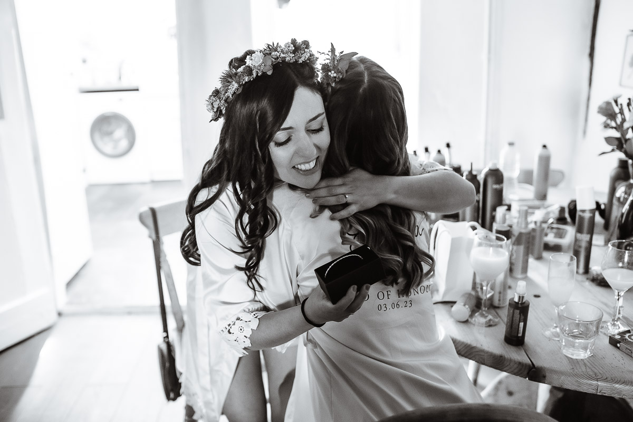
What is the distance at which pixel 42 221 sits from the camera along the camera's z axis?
2.80 m

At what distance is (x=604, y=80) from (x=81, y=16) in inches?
232

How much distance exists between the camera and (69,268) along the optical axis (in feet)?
11.1

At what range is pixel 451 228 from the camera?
4.72ft

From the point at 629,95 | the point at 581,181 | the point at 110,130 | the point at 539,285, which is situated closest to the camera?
the point at 539,285

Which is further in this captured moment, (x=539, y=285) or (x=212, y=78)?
(x=212, y=78)

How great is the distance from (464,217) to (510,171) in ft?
2.22

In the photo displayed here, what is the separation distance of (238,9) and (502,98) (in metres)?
1.58

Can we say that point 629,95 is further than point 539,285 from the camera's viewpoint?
Yes

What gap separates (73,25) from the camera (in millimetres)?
5961

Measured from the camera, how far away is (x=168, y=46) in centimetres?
579

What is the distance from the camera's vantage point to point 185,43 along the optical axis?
2662 mm

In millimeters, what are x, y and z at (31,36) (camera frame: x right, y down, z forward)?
(-1559, -954, 2727)

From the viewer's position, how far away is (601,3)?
2.71 m

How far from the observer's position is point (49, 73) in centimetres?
300

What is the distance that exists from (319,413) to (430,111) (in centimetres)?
219

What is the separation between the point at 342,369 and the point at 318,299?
28 centimetres

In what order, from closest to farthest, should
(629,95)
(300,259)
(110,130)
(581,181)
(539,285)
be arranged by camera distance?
(300,259)
(539,285)
(629,95)
(581,181)
(110,130)

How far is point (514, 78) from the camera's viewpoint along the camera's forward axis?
9.42 feet

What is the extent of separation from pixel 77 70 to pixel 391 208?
18.9 feet

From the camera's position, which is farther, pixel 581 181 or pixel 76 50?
pixel 76 50

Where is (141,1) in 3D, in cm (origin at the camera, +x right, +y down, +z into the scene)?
(-212, -254, 605)

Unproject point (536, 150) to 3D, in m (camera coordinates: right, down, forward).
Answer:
(1.30, -0.36, 2.95)
